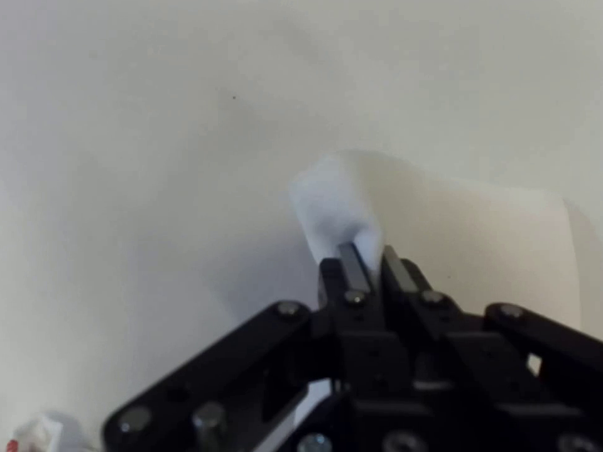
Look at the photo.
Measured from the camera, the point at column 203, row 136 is 22.8 cm away.
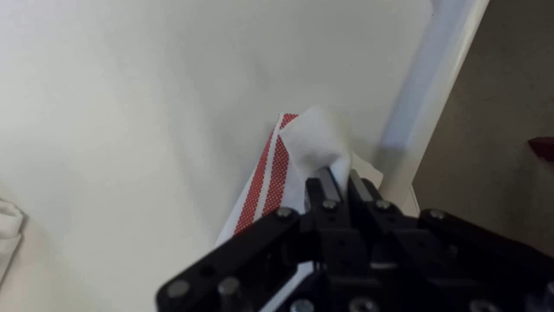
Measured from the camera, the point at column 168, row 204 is 23.6 cm away.
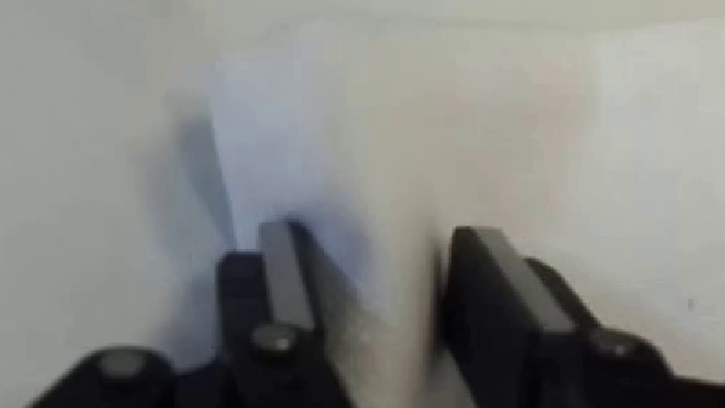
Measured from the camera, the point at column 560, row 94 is 19.4 cm away.
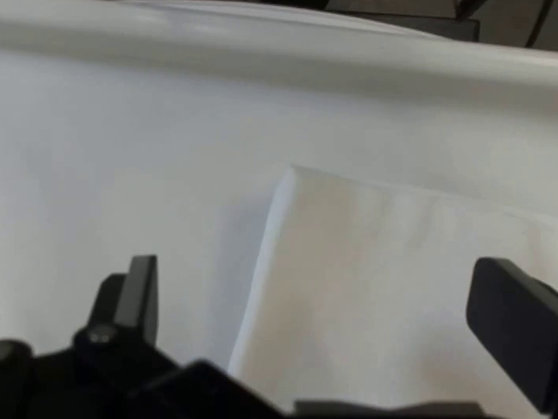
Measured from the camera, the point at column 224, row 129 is 23.1 cm away.
